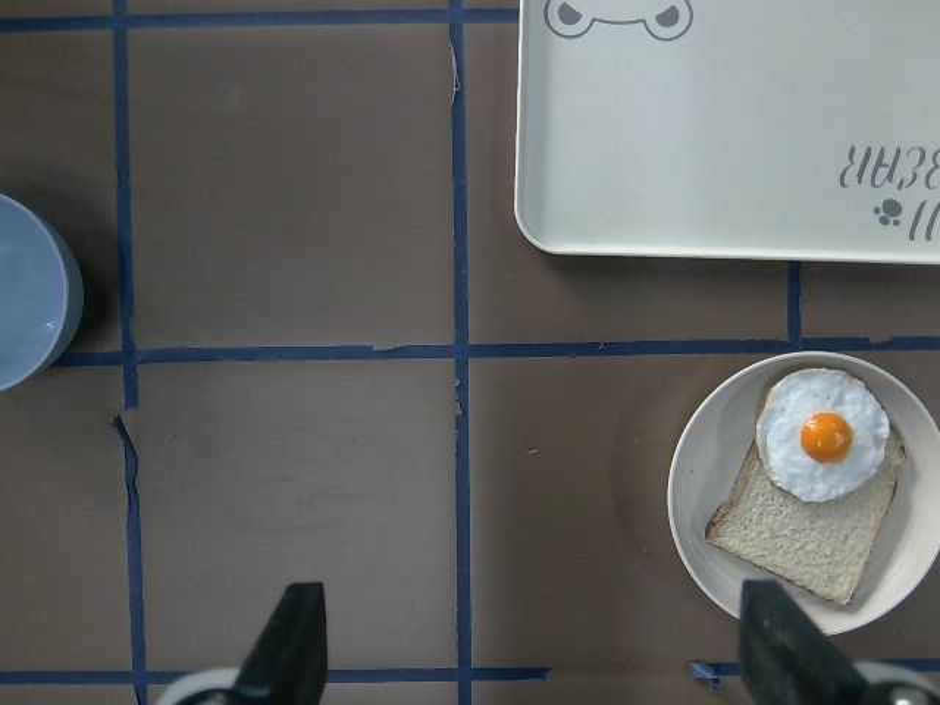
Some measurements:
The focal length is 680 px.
From the camera's perspective, does the bread at (814, 544) sit right or left of the hand?
1) right 2) left
1) right
Does the claw lie to the right of the plate at (716, 439) here?
1) Yes 2) No
2) No
